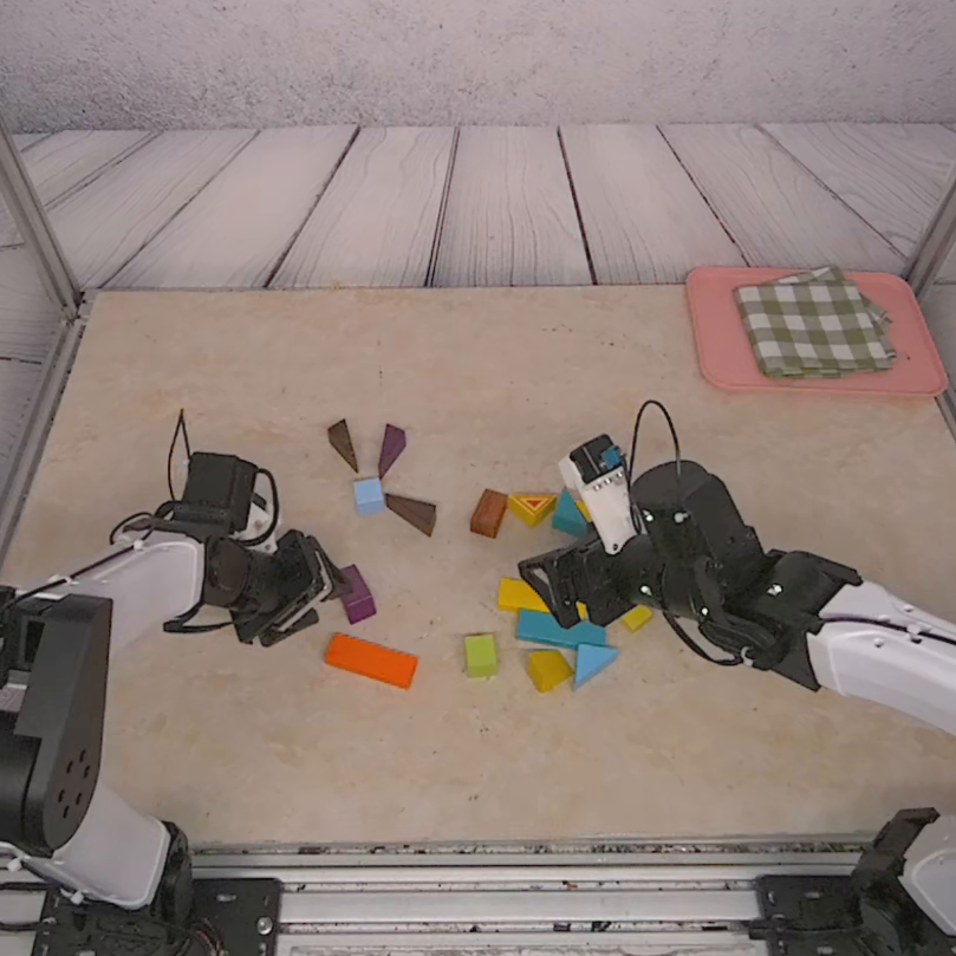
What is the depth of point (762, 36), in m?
1.00
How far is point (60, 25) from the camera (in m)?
0.98
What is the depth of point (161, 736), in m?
0.85
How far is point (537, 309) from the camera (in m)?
1.23
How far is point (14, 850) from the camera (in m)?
0.45
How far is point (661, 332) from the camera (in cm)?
119.6
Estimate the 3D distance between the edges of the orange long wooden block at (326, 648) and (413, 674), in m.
0.10
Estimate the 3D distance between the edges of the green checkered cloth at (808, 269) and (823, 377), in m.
0.17
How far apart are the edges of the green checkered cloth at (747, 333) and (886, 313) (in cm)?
19.1
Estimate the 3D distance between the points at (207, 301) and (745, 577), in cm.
84.1
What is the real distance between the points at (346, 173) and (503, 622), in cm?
57.9
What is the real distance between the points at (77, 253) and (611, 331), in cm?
73.7
